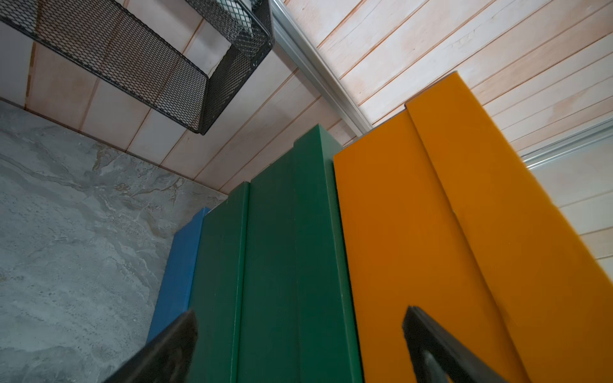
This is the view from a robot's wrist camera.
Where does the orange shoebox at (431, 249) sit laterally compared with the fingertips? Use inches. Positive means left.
-3.1

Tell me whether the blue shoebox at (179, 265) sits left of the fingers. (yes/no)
Yes.

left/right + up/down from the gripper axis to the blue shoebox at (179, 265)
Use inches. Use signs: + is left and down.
7.9, 6.6

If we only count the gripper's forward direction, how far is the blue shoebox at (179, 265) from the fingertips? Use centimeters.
20.6

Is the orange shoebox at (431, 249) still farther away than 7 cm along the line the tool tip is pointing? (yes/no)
No.

